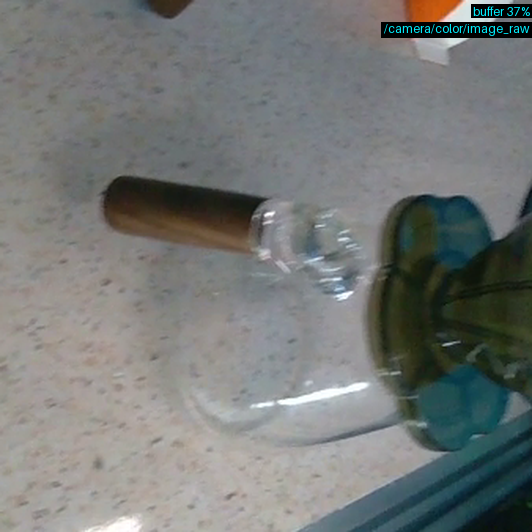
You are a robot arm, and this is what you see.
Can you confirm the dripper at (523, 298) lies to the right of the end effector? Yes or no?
yes
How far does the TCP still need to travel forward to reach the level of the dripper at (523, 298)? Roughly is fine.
9 cm
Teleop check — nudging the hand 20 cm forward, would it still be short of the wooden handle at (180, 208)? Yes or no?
no
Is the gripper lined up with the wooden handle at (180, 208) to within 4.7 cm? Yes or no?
yes
